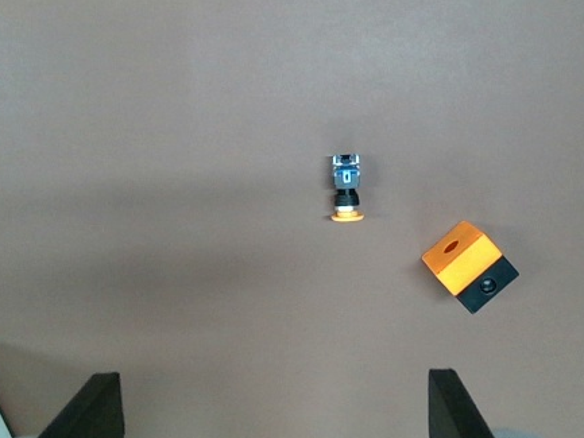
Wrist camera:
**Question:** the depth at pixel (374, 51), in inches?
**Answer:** 23.4 in, roughly.

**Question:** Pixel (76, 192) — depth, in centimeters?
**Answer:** The camera is 63.6 cm from pixel (76, 192).

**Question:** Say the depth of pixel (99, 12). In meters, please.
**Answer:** 0.589 m or so.

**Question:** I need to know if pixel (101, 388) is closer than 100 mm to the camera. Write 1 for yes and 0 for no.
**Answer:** 0

